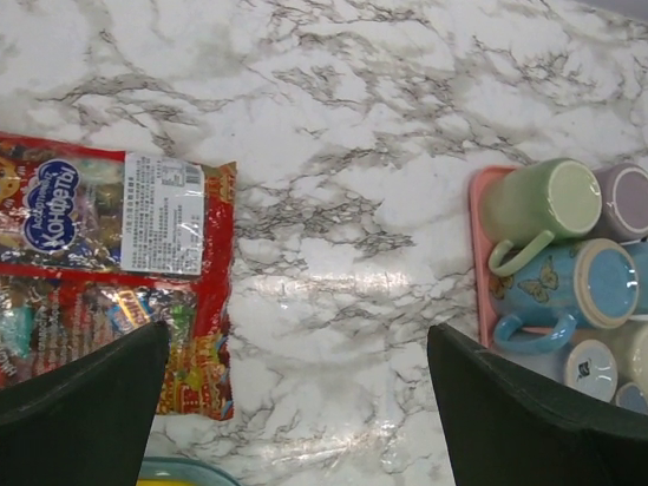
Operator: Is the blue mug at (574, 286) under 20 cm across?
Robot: Yes
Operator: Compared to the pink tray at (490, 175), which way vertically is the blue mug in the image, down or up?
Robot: down
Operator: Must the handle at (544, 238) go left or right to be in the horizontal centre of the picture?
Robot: left
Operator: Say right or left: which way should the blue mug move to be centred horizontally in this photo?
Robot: left
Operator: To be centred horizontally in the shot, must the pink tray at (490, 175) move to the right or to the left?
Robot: left
